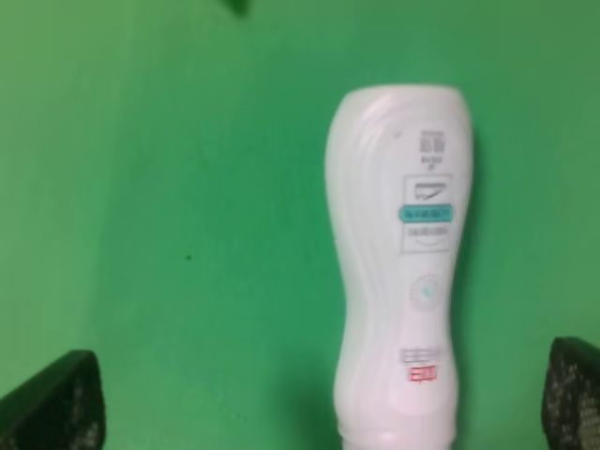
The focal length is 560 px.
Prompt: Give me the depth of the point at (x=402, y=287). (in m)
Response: approx. 0.167 m

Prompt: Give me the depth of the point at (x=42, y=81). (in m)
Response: approx. 0.203 m

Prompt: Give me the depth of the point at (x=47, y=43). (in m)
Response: approx. 0.202 m

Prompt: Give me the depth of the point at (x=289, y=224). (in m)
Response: approx. 0.208 m

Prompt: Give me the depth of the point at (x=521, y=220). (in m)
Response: approx. 0.208 m

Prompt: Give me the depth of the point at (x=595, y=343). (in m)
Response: approx. 0.212 m

